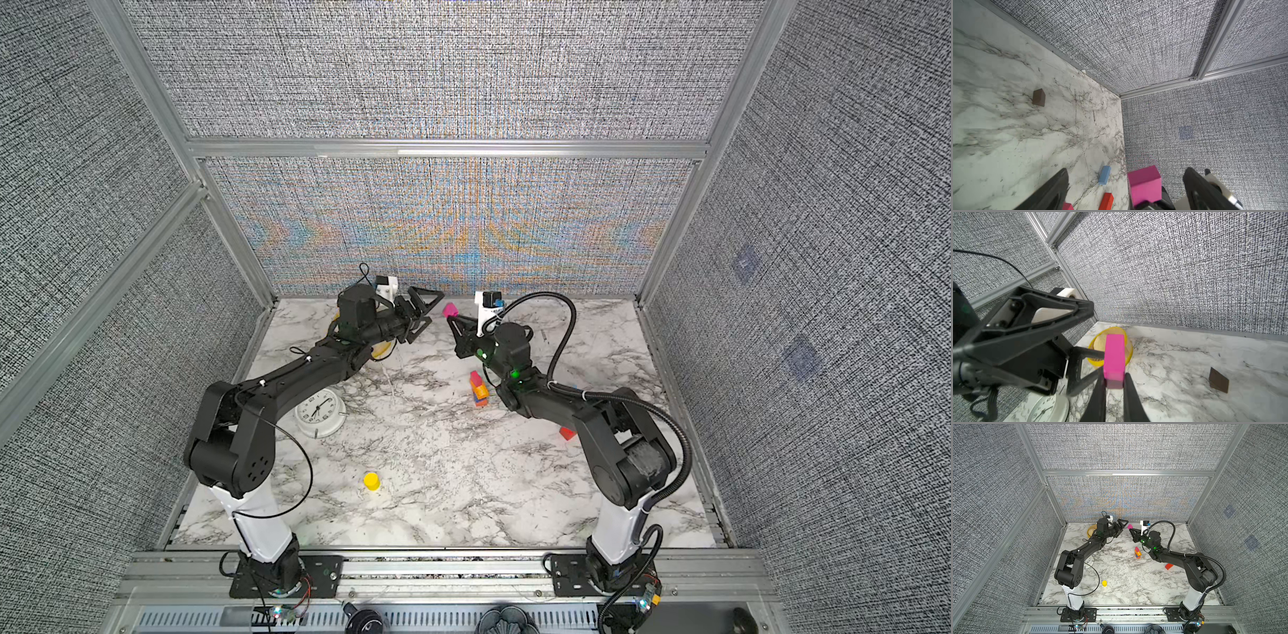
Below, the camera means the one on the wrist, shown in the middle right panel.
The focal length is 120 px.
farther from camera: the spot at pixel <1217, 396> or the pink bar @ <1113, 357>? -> The spot at pixel <1217, 396>
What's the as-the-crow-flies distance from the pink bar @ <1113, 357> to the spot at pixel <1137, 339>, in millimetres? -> 391 millimetres
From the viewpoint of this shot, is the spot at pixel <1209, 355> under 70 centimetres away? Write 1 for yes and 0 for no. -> 1
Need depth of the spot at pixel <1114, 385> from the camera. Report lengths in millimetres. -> 85 millimetres
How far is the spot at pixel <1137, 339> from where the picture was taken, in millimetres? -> 459 millimetres
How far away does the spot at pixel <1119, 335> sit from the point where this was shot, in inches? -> 3.9 inches
